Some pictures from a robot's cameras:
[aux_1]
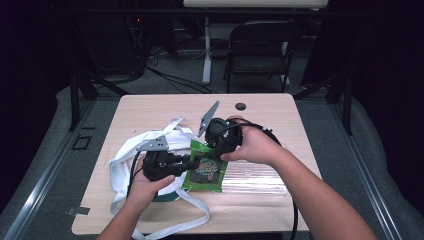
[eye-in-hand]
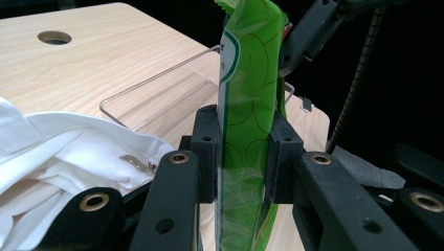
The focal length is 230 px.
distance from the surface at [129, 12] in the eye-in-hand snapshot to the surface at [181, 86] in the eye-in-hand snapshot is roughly 29.4 cm
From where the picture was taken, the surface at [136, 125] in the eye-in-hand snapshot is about 32.2 cm away.
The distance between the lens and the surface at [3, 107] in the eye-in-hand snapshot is 15.0 cm.
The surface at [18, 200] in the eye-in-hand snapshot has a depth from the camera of 19.4 cm.
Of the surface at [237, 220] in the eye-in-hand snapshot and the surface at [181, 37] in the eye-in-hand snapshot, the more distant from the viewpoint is the surface at [181, 37] in the eye-in-hand snapshot.
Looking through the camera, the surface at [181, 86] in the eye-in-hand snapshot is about 41.9 cm away.
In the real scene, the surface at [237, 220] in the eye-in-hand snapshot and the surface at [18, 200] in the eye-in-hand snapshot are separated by 20.6 cm, point to point.
